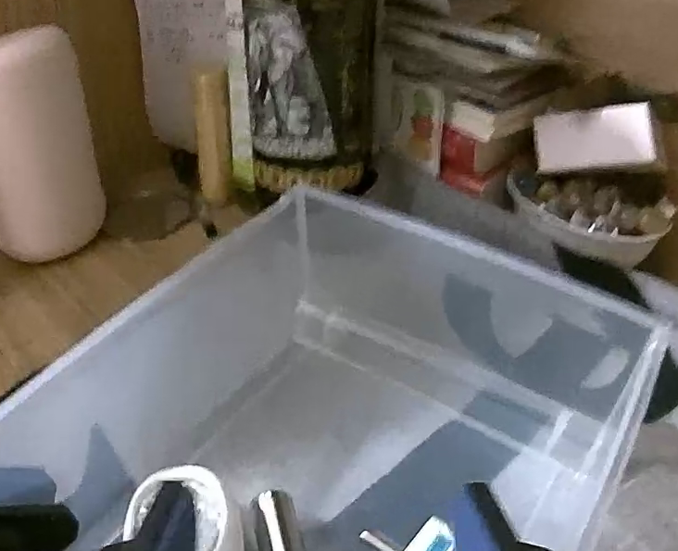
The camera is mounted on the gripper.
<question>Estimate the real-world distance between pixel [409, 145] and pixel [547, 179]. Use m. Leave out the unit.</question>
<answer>0.087</answer>
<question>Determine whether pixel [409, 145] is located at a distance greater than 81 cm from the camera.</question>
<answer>No.</answer>
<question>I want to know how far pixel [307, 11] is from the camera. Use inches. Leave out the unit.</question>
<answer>10.3</answer>
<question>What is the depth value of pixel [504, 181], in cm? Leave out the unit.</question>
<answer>34.1</answer>
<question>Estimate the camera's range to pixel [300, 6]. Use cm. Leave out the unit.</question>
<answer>25.9</answer>
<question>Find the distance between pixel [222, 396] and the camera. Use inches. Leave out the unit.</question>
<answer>9.5</answer>
